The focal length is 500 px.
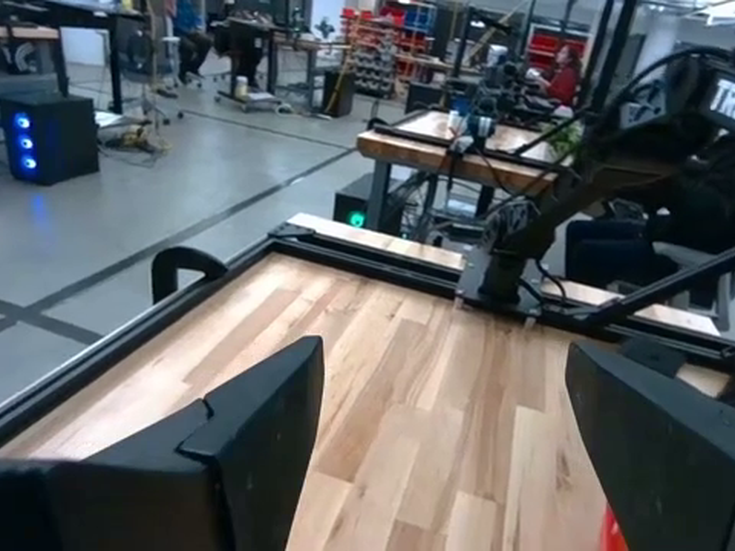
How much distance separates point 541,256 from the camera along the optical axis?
0.671m

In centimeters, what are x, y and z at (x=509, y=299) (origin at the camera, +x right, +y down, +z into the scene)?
(20.9, 3.5, 71.7)

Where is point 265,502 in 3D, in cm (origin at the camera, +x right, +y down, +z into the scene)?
(-1.5, 3.4, 7.5)

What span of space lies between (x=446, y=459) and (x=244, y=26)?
537.0 cm

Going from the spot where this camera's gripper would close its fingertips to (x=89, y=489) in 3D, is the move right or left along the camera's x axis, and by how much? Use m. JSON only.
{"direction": "left", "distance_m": 0.040}

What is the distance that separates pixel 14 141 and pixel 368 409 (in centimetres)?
340.3

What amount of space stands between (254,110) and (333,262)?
545.9cm

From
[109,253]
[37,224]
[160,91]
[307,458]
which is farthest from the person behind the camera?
[160,91]

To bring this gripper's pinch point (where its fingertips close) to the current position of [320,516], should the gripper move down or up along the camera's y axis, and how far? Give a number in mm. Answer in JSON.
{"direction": "down", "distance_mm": 171}

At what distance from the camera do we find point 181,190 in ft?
11.050

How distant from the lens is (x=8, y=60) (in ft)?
10.534

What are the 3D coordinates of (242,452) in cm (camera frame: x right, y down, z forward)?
(-1.6, 2.3, 6.6)

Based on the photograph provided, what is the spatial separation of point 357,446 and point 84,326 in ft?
5.980

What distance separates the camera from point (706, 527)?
62 mm

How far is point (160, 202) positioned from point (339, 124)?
3.048 metres

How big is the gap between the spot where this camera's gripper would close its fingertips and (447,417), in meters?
0.428

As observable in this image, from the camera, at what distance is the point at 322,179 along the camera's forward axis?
13.035 ft

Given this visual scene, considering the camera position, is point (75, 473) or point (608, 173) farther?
point (608, 173)

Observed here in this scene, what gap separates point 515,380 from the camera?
584mm

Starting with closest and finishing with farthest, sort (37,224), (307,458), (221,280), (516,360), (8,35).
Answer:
(307,458), (516,360), (221,280), (37,224), (8,35)

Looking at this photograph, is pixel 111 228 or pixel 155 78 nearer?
pixel 111 228

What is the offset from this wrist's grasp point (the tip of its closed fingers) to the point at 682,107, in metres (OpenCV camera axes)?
(0.216, -0.146, 0.243)

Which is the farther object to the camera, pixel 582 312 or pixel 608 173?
pixel 582 312

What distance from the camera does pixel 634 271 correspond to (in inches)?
77.03

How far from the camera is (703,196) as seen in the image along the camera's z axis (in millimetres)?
1812

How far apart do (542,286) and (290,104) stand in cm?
554.9

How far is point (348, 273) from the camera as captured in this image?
77.7 cm
